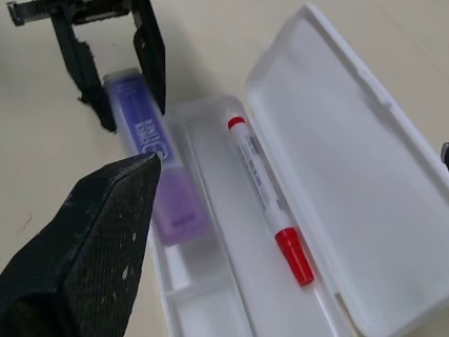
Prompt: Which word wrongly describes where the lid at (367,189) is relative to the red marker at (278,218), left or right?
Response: Left

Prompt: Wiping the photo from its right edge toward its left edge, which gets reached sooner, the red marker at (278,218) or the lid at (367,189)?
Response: The lid

